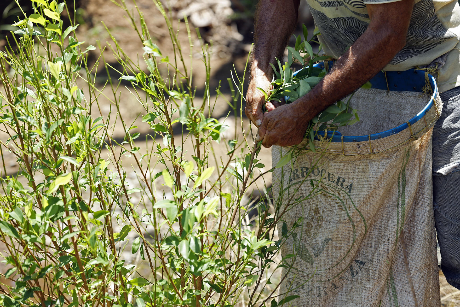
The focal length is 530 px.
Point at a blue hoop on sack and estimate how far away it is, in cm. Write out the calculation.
Location: (391, 85)
Endpoints: (319, 135), (432, 77)
Span in the image = √((432 − 319)² + (135 − 77)²) = 127 px
Actual span ≈ 35.5 cm
Distance from the camera = focal length × actual span / span in the image = 530 × 35.5 / 127 = 148.1 cm
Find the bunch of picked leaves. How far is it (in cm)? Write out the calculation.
Location: (305, 84)
Endpoints: (287, 47), (334, 130)
Span in the image = √((334 − 287)² + (130 − 47)²) = 95 px
Actual span ≈ 24.0 cm
Distance from the camera = focal length × actual span / span in the image = 530 × 24.0 / 95 = 133.9 cm
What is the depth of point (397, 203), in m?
1.422
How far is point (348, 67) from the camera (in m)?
1.267
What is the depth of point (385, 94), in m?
1.545
